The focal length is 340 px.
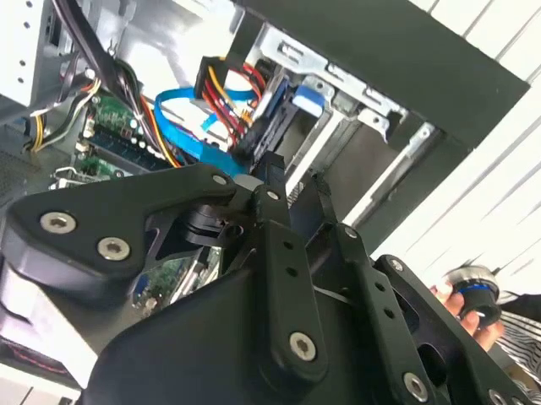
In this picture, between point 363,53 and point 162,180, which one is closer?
point 162,180

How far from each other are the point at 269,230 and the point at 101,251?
0.044 metres

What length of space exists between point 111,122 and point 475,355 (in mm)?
358

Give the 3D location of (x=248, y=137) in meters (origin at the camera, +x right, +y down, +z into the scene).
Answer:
(-0.010, -0.031, 0.165)

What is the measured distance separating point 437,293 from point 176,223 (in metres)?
0.426

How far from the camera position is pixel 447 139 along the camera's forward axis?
166mm

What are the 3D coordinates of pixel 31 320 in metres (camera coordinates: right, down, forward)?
(-0.051, 0.026, 0.070)

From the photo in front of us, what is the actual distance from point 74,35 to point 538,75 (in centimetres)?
38.0

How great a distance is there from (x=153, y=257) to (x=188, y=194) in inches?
0.81

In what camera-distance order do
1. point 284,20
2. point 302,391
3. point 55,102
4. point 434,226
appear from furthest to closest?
point 434,226, point 55,102, point 284,20, point 302,391

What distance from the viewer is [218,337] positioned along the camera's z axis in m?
0.068

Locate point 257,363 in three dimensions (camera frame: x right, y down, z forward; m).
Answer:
(-0.002, 0.033, 0.066)

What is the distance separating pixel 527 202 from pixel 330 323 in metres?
0.400

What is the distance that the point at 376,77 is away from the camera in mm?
152

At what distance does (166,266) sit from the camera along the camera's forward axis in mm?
451

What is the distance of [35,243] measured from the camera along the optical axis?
0.208 feet

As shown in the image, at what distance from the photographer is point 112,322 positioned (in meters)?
0.068

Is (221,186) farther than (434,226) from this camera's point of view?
No

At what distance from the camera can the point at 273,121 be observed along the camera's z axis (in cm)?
18.9

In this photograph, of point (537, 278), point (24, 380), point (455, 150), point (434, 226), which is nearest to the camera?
point (455, 150)

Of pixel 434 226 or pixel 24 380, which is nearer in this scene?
pixel 24 380

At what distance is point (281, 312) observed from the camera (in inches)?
2.76

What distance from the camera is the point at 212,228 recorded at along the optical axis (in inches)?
4.31
